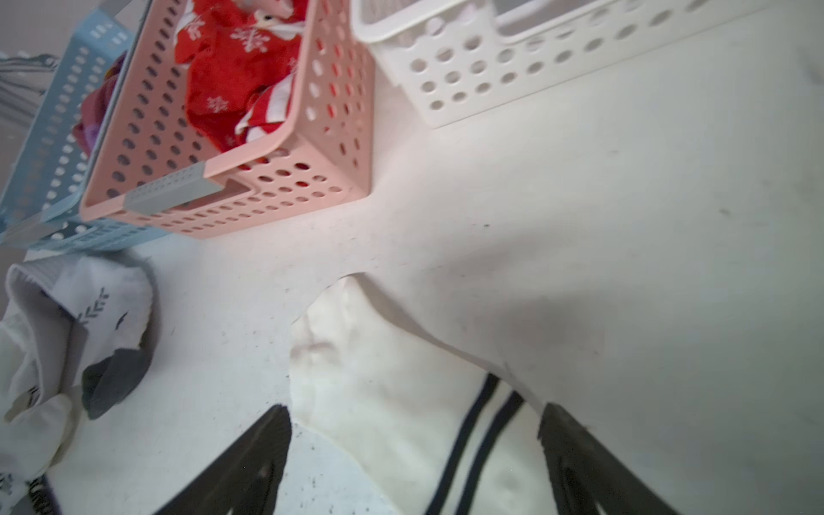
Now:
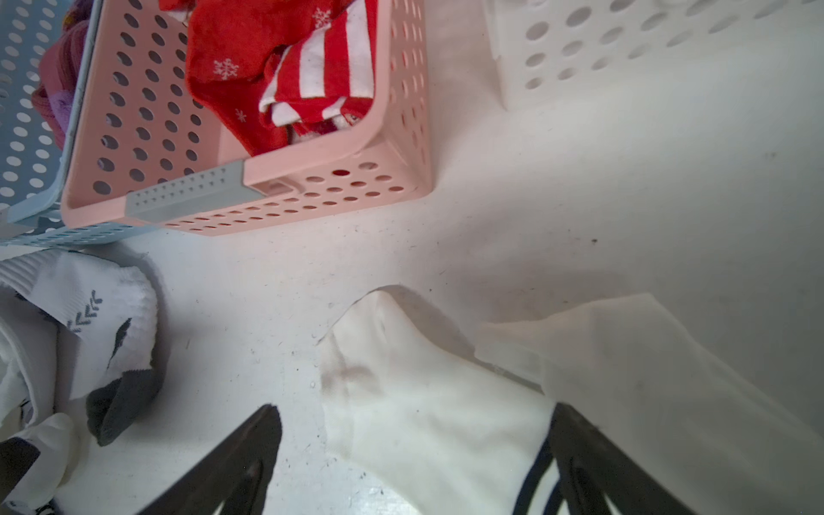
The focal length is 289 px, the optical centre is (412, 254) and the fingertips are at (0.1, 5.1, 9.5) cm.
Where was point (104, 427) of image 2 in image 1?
[94, 399]
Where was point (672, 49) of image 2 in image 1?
[534, 75]
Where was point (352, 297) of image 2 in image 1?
[306, 282]
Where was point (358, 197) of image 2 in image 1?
[307, 198]
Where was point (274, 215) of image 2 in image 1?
[246, 216]
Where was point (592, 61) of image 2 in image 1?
[474, 86]
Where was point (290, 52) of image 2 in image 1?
[267, 91]
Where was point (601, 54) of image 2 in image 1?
[479, 81]
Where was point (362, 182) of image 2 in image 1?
[304, 182]
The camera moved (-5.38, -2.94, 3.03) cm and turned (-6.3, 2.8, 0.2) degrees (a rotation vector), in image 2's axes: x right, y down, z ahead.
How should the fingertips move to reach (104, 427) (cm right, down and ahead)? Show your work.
Same point in image 1: (94, 399)
Lens distortion: small
With the camera's turn undone = (94, 399) rotated by (6.3, -2.8, -0.2) degrees = (78, 369)
Disparity in y = 369 − 427 = -58 px
Pixels from centre = 369 − 254 = 115 px
Depth = (focal length × move down − pixels from centre × move ahead) ÷ disparity = (289 × (-2.94) − 115 × 3.03) ÷ (-58) = (-849.66 − 348.45) ÷ (-58) = -1198.11 ÷ (-58) = 20.7 cm
Right of the camera ≈ -22.1 cm
Down from the camera ≈ 11.6 cm
From the fingertips = (right, down, depth) − fingertips = (-22.1, 11.6, 20.7) − (0.1, 5.1, 9.5) = (-22.2, 6.5, 11.2) cm
Would the fingertips close on that exact spot? no
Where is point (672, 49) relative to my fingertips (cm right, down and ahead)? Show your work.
Same point in image 1: (534, 75)
Lens distortion: small
With the camera's turn undone = (534, 75) rotated by (6.3, -2.8, -0.2) degrees = (526, 31)
Disparity in x = 526 − 672 = -146 px
Pixels from centre = 526 − 412 = 114 px
Depth = (focal length × move right − pixels from centre × move ahead) ÷ disparity = (289 × (-5.38) − 114 × 3.03) ÷ (-146) = (-1554.82 − 345.42) ÷ (-146) = -1900.24 ÷ (-146) = 13.0 cm
Right of the camera ≈ 11.7 cm
Down from the camera ≈ -8.7 cm
From the fingertips = (right, down, depth) − fingertips = (11.7, -8.7, 13.0) − (0.1, 5.1, 9.5) = (11.6, -13.8, 3.5) cm
Would the fingertips close on that exact spot? no
